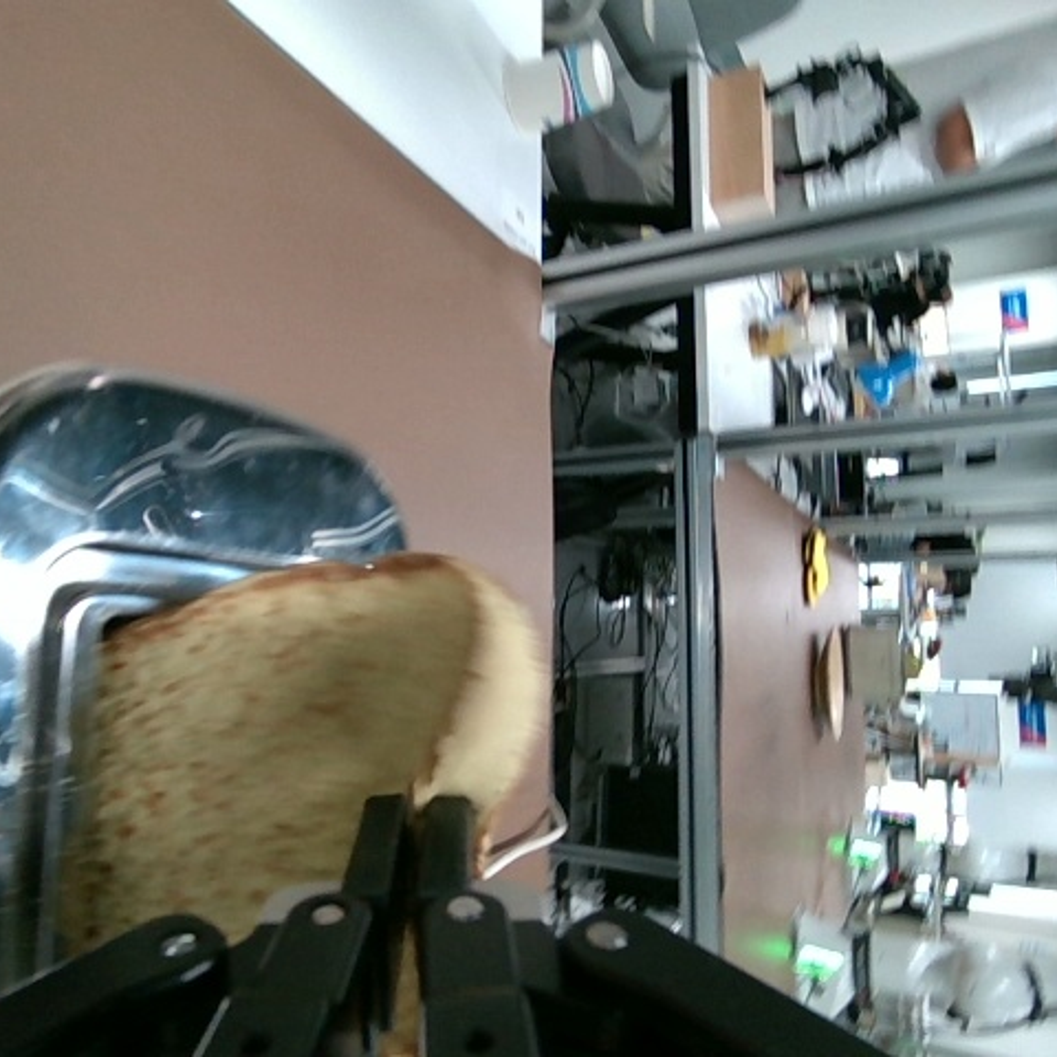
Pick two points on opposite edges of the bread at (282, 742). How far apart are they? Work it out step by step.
True size ≈ 9.7 cm
Endpoints: (78, 821), (539, 644)
Size in the image = √((539 − 78)² + (821 − 644)²) = 494 px
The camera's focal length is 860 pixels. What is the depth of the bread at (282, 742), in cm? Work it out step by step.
Depth = focal length × true size / size in the image = 860 × 9.7 / 494 = 16.9 cm
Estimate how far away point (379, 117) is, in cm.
57.9
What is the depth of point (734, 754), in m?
1.464
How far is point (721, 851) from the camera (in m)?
1.354
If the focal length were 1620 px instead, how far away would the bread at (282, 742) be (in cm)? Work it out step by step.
Depth = focal length × true size / size in the image = 1620 × 9.7 / 494 = 31.8 cm
